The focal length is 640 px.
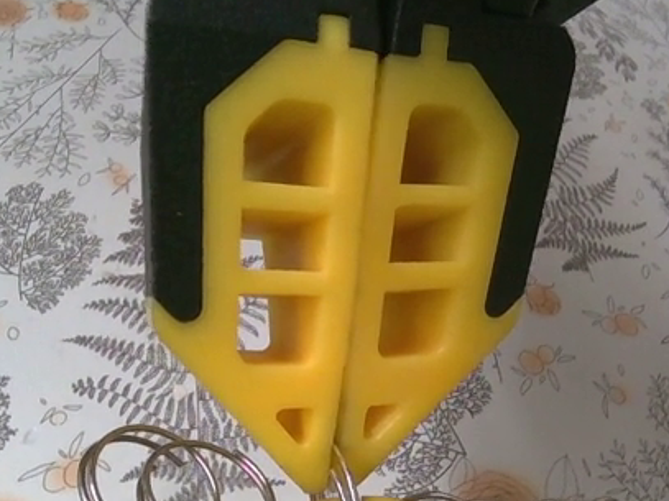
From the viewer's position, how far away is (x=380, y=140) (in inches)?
3.19

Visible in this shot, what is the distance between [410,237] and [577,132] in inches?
13.85

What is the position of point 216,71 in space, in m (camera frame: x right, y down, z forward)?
(-0.013, -0.020, 0.074)

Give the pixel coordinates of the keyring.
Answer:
(346,478)

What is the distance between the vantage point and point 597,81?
448 millimetres

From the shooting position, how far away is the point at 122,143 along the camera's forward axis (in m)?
0.35

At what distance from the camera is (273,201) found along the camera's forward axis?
8.0 cm

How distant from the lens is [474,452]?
26.7 centimetres

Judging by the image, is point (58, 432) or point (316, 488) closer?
point (316, 488)

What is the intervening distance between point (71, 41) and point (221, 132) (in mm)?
364

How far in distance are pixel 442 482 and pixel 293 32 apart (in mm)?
223

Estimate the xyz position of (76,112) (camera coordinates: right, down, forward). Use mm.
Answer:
(-141, -75, 356)

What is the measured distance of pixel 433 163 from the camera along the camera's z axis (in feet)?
0.31

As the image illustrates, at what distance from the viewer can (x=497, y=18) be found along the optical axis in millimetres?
82

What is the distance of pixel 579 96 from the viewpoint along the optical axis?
43.5cm

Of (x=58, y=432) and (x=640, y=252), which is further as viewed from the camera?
(x=640, y=252)

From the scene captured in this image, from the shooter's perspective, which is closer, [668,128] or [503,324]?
[503,324]

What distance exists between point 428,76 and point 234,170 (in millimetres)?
27
